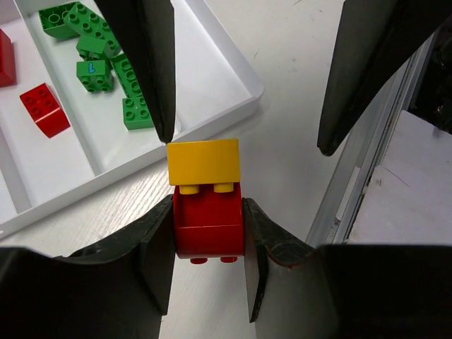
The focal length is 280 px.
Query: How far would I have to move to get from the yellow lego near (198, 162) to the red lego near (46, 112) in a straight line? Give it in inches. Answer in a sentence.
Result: The Euclidean distance from the yellow lego near (198, 162) to the red lego near (46, 112) measures 10.5 in.
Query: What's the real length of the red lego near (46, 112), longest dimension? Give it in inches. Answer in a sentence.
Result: The physical length of the red lego near (46, 112) comes to roughly 2.2 in.
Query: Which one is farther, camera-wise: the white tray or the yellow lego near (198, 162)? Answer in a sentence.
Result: Measured from the camera, the farther of the white tray and the yellow lego near (198, 162) is the white tray.
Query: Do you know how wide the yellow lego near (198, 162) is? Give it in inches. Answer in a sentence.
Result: The true width of the yellow lego near (198, 162) is 0.7 in.
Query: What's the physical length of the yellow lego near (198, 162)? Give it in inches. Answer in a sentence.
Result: A ruler laid along the yellow lego near (198, 162) would read about 1.2 in.
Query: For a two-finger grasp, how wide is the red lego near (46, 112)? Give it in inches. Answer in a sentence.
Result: The red lego near (46, 112) has a width of 1.2 in.
